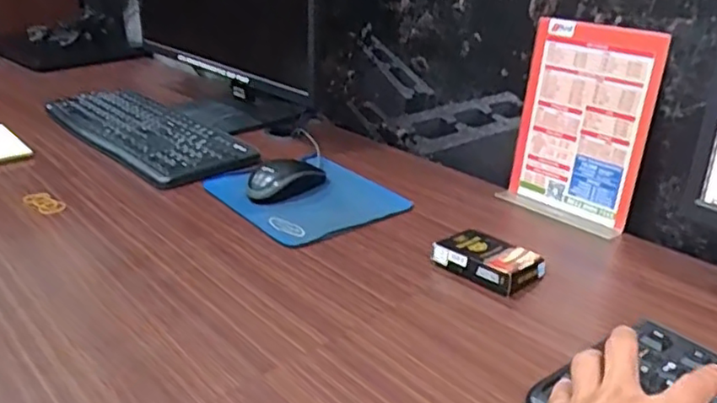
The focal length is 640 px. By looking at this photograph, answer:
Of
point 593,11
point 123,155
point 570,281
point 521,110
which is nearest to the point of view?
point 570,281

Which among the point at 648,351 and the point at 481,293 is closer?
the point at 648,351

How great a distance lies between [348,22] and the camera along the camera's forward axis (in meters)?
1.019

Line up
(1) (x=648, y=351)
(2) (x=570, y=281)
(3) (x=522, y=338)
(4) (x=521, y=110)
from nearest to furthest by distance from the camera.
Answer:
1. (1) (x=648, y=351)
2. (3) (x=522, y=338)
3. (2) (x=570, y=281)
4. (4) (x=521, y=110)

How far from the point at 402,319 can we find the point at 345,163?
38.4cm

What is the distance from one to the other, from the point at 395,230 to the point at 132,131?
47.4 cm

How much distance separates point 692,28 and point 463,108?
31.4cm

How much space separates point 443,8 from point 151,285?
521 millimetres

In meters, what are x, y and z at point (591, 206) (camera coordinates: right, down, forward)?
(0.266, 0.006, 0.731)

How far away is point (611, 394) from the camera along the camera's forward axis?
362 mm

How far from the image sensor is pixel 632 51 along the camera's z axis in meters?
0.668

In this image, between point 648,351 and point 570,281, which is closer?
point 648,351

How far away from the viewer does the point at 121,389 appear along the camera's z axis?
468 mm

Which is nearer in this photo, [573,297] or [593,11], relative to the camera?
[573,297]

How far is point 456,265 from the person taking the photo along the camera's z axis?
2.029 ft

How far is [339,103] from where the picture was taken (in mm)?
1083

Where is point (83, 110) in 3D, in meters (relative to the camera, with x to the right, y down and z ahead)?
(-0.470, -0.155, 1.098)

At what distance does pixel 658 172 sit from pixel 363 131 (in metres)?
0.497

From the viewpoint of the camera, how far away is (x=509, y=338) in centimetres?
53.6

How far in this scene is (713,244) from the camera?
26.16 inches

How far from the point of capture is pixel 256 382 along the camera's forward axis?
18.96 inches

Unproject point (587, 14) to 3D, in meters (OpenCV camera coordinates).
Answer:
(0.250, -0.204, 0.698)

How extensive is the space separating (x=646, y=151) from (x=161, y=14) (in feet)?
2.925
